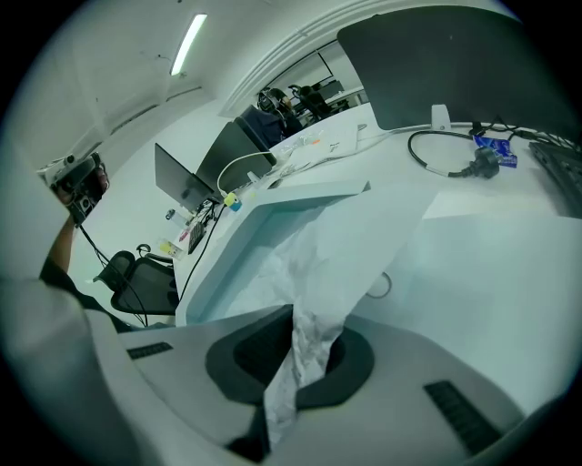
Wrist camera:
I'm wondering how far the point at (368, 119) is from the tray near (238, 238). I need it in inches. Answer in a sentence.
Between the tray near (238, 238) and the point at (368, 119), the distance is 22.8 in.
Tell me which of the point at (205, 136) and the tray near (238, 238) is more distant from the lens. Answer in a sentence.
Between the point at (205, 136) and the tray near (238, 238), the object deeper in the scene is the point at (205, 136).
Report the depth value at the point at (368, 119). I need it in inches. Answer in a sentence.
The point at (368, 119) lies at roughly 14.7 in from the camera.
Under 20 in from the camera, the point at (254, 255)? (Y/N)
Y.
